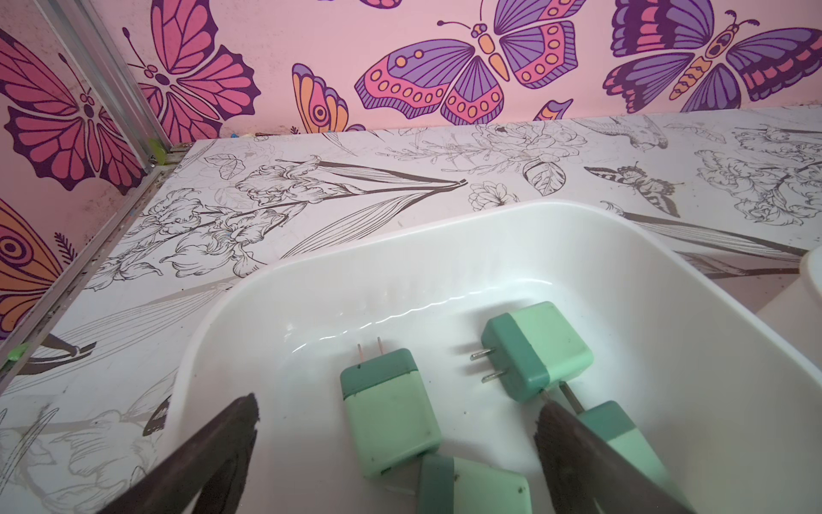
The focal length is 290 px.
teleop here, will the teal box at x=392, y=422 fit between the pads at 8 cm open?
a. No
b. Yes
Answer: b
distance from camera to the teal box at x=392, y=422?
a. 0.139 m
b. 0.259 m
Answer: a
